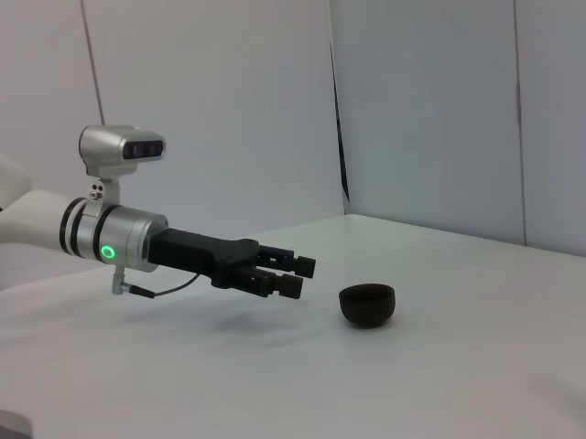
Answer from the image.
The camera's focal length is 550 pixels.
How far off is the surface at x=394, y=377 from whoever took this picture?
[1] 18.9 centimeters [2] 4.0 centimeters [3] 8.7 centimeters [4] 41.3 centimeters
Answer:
[4]
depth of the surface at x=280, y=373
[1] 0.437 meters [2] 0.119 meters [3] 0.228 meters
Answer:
[1]
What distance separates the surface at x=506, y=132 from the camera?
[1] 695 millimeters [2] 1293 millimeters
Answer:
[1]
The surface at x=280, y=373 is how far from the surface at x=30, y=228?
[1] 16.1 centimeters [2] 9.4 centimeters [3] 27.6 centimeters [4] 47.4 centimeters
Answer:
[3]
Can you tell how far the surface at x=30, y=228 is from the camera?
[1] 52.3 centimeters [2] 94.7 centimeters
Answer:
[1]
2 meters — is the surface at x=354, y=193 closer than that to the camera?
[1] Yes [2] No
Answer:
[1]
